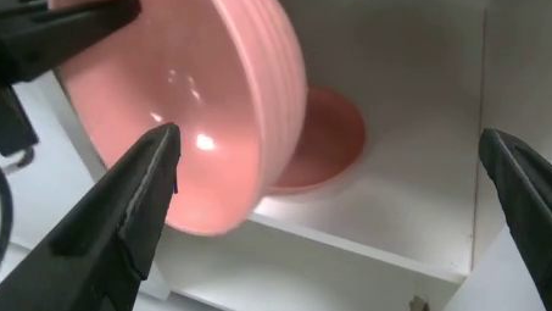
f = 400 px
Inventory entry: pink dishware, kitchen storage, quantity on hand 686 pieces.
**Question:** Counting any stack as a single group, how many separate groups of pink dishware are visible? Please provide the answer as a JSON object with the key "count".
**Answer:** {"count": 2}

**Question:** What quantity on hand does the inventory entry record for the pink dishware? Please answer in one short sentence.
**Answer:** The recorded quantity on hand is 686 pieces.

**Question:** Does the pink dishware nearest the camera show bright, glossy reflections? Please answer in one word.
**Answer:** Yes

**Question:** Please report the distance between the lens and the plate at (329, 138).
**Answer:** Close to 17.4 inches.

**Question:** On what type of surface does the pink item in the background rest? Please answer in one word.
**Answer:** Shelf

